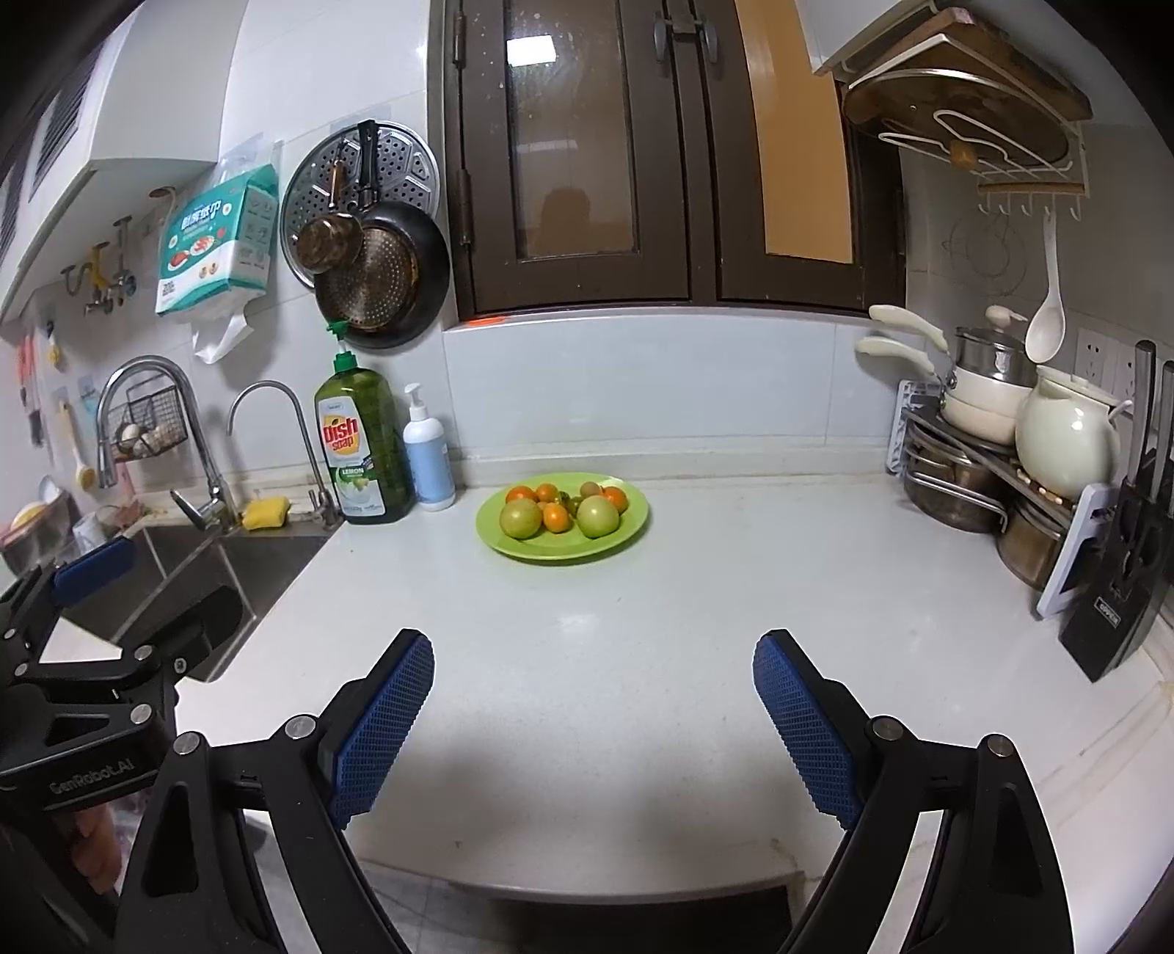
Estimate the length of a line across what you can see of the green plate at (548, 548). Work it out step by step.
Real size ≈ 22.2 cm
Opposite edges: (476, 516), (648, 516)
Size in the image = 648 − 476 = 172 px
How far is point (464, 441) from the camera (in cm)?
68.9
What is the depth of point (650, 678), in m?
0.35
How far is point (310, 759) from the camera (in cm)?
6.6
